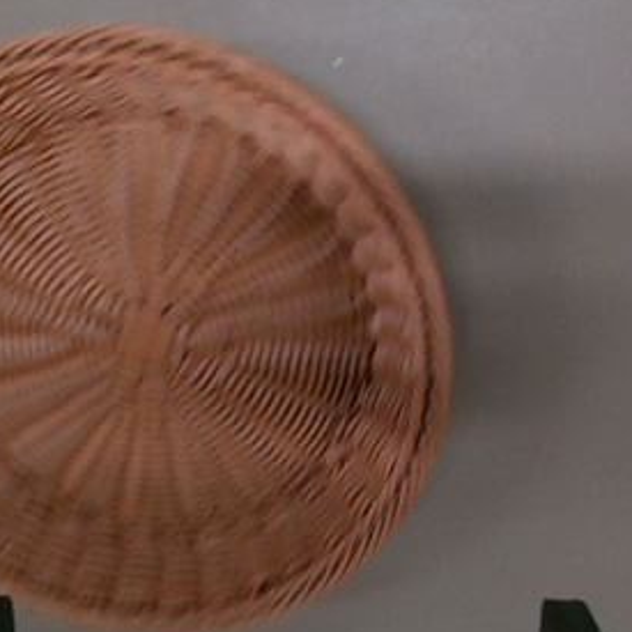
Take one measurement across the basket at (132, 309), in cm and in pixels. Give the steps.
Physical size: about 29.0 cm
Opposite edges: (135, 26), (135, 630)
Size in the image = 630 - 26 = 604 px
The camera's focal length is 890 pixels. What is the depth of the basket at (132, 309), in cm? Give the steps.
Distance = focal length * physical size / size in the image = 890 * 29.0 / 604 = 42.7 cm
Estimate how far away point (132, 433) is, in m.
0.467
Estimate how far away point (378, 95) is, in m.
0.416
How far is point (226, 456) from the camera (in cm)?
46.7
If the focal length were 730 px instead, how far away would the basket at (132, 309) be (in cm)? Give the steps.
Distance = focal length * physical size / size in the image = 730 * 29.0 / 604 = 35.0 cm
